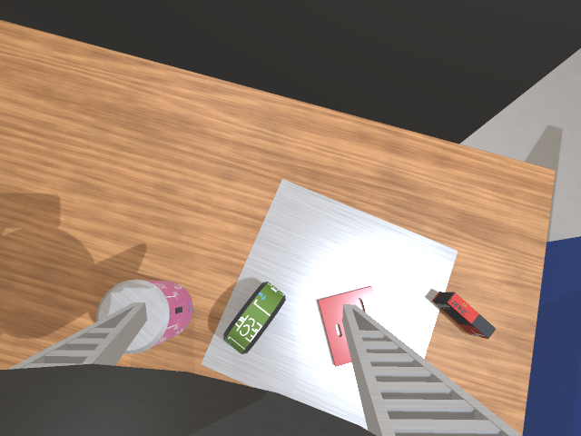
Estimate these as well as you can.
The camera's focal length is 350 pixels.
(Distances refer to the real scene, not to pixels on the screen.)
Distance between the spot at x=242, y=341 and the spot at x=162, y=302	9.6 centimetres
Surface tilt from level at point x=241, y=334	30 degrees
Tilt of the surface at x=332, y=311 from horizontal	0 degrees
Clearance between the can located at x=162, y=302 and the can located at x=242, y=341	5.1 centimetres
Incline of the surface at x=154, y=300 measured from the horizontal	1 degree
